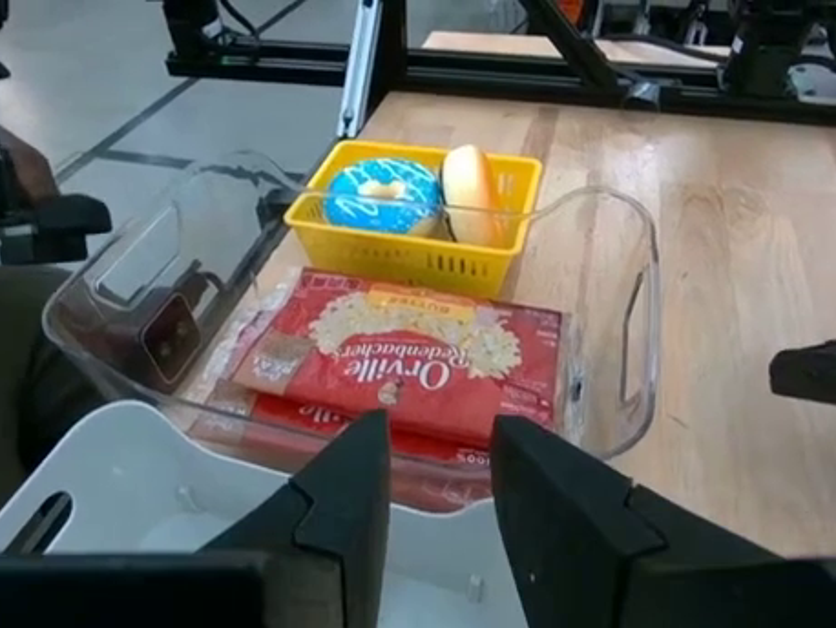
* **end effector to the red popcorn packet @ 367,345 axial:** 191mm.
* **the yellow basket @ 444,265 left/right from fingers:** Right 28mm.
* **the blue-iced donut horizontal offset from tool tip:** Left 9mm.
